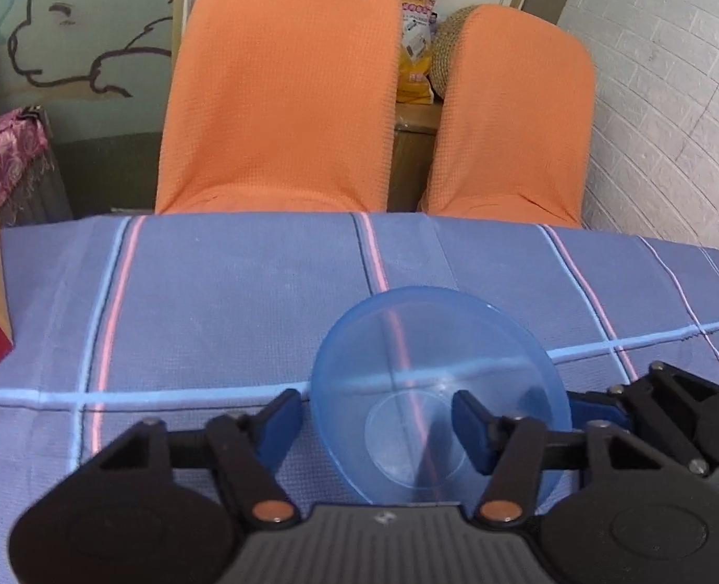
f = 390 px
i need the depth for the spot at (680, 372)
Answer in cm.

Roughly 14.9 centimetres.

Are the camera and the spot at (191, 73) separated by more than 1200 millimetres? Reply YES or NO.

NO.

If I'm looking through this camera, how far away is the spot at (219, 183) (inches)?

23.9 inches from the camera.

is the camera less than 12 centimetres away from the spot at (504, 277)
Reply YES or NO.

NO.

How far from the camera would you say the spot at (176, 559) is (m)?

It's roughly 0.044 metres from the lens.

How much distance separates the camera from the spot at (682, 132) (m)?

I'd say 0.558 metres.

